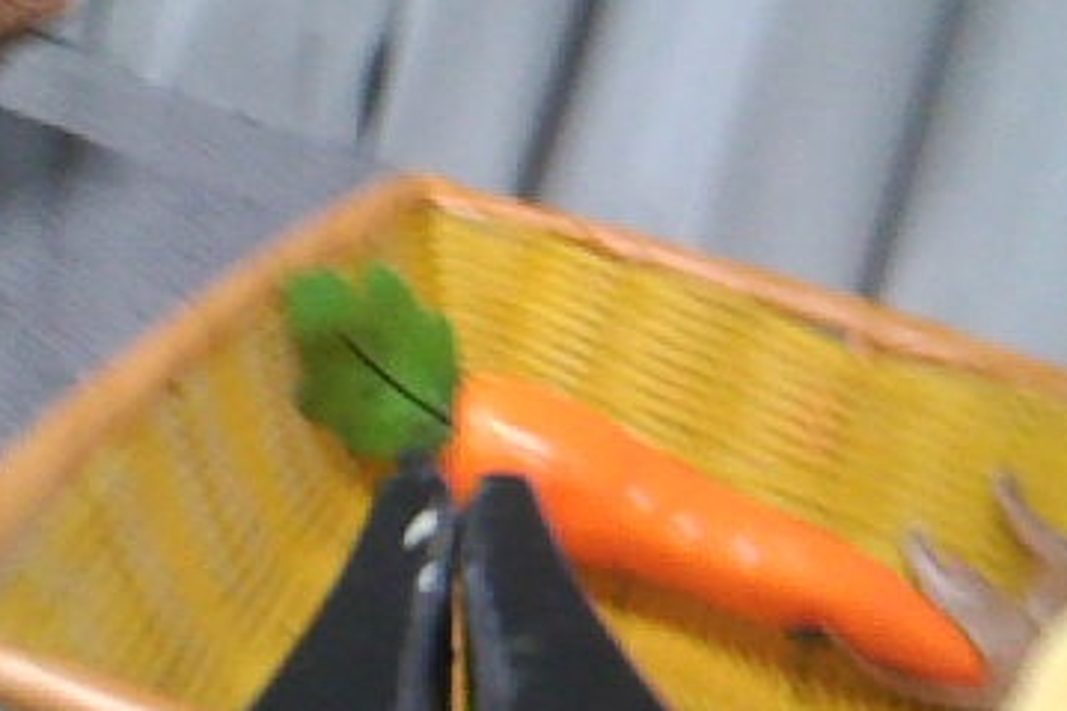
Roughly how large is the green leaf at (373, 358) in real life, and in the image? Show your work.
Real size ≈ 4.9 cm
Opposite edges: (366, 269), (382, 456)
Size in pixels = √((382 − 366)² + (456 − 269)²) = 188 px
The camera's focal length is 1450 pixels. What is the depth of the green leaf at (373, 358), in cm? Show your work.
Depth = focal length × real size / size in pixels = 1450 × 4.9 / 188 = 37.8 cm
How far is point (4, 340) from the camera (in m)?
0.438
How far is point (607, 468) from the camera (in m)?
0.365
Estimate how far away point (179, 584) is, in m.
0.296
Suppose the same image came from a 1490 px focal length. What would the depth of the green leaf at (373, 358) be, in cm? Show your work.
Depth = focal length × real size / size in pixels = 1490 × 4.9 / 188 = 38.8 cm
